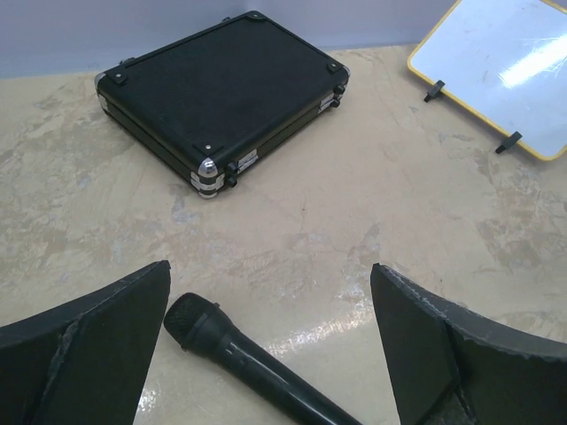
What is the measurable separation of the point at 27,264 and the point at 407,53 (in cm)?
71.6

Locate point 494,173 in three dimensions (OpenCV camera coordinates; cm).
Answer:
(32.6, -6.6, 54.2)

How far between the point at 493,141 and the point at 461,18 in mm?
227

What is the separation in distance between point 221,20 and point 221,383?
529mm

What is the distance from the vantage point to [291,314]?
1.192ft

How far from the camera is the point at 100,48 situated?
514 mm

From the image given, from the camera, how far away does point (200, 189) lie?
0.401 meters

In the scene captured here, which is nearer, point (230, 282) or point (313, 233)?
point (230, 282)

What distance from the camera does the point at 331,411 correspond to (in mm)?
296

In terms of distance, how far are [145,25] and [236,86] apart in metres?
0.197

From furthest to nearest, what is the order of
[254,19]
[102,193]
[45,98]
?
[254,19] > [45,98] > [102,193]

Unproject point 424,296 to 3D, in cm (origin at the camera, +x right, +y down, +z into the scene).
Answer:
(4.1, 2.5, 10.5)

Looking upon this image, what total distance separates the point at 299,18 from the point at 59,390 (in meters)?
0.660

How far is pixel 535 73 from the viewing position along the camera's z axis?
56.0 centimetres

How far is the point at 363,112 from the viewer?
566 mm

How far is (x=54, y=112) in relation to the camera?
45.1 cm

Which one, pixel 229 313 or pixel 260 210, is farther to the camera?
pixel 260 210

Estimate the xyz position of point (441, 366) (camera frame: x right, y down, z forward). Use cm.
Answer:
(3.8, 3.7, 8.5)

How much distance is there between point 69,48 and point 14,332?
568mm

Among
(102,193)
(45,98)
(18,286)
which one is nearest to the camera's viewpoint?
(18,286)

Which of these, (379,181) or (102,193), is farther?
(379,181)

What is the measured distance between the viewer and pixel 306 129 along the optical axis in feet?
1.703

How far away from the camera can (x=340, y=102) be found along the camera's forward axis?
0.569 m
